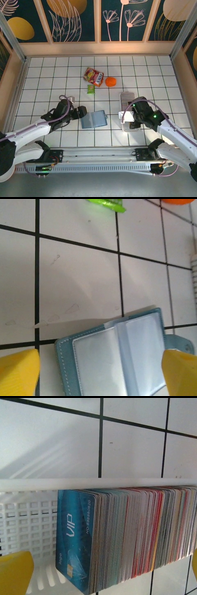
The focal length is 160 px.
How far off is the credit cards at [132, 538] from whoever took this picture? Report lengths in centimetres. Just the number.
14.2
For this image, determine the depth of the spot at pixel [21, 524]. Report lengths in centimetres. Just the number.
15.0
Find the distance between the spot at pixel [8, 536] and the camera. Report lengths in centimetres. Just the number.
14.7
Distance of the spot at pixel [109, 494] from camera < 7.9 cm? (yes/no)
No.
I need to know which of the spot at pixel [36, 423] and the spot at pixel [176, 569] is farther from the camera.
spot at pixel [176, 569]
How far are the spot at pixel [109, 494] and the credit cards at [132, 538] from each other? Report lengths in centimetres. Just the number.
4.8
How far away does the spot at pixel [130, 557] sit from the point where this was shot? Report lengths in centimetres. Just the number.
14.5
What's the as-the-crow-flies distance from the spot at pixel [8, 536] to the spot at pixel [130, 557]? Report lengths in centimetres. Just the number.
11.1
